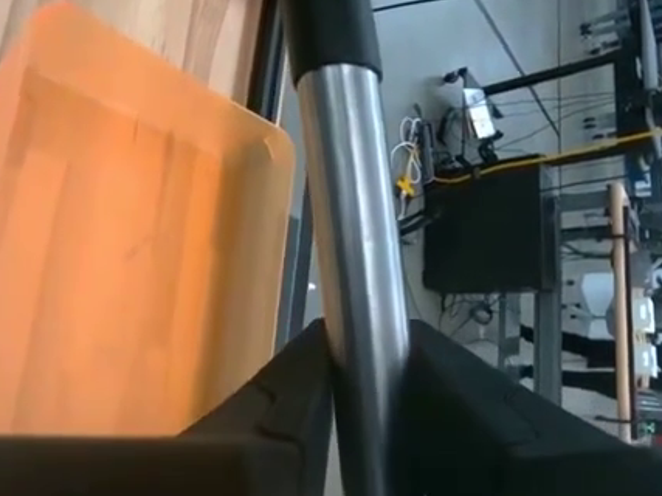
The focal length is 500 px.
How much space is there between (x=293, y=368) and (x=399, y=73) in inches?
101.25

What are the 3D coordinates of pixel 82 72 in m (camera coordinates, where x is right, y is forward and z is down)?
(-0.146, 0.296, -0.104)

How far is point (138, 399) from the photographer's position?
1.092ft

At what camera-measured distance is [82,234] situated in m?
0.310

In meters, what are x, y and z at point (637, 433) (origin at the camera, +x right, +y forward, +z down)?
(1.305, 2.113, 0.788)

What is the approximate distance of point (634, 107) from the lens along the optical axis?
7.207ft

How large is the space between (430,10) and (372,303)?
10.123 feet

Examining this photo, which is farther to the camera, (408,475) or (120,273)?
(120,273)

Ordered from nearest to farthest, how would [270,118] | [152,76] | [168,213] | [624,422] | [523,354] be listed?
[152,76] < [168,213] < [270,118] < [624,422] < [523,354]

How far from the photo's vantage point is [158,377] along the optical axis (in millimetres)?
345

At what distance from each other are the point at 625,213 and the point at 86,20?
2.527m

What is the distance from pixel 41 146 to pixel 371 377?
28.9cm

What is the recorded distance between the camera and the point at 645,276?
2342 millimetres

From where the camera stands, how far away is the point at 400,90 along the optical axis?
2463 mm

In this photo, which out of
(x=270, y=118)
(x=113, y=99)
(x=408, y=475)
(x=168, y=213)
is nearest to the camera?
(x=408, y=475)

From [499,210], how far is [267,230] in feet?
6.828

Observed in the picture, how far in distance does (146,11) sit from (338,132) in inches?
13.33

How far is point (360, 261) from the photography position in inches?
3.22

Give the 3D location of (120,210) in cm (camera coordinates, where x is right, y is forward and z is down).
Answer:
(-13.9, 33.1, -2.5)

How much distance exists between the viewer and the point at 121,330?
0.326 meters

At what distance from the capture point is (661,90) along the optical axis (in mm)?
2162

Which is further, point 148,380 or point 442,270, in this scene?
point 442,270

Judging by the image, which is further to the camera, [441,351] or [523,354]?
[523,354]
